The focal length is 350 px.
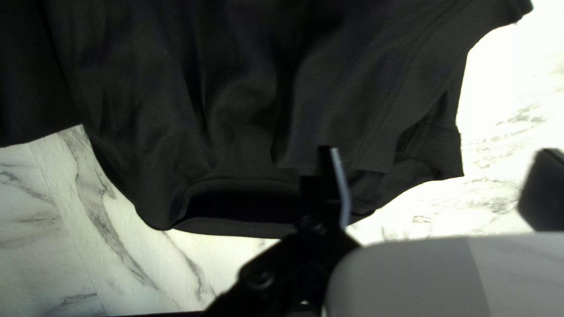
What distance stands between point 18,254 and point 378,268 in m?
0.36

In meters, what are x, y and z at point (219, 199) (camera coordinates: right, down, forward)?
(-0.051, 0.034, 0.283)

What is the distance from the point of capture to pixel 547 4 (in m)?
0.23

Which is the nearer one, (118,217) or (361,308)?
(361,308)

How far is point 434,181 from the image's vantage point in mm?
301

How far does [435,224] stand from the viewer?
328 mm

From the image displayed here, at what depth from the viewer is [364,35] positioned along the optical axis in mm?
211

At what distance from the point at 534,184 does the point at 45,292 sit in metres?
0.41

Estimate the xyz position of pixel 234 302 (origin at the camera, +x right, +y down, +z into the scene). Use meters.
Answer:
(-0.012, 0.037, 0.088)

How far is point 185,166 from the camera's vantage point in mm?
236

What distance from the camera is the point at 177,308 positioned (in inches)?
14.54

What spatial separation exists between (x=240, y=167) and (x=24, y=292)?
26.1 centimetres

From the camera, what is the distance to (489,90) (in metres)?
0.26

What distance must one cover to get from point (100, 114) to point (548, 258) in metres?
0.22

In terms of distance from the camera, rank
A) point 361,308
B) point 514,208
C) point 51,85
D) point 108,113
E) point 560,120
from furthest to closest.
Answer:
point 514,208 → point 560,120 → point 51,85 → point 108,113 → point 361,308

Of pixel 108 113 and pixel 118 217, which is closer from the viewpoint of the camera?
pixel 108 113

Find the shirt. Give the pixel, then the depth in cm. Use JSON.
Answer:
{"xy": [236, 136], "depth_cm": 25.2}

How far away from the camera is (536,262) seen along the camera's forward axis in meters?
0.07
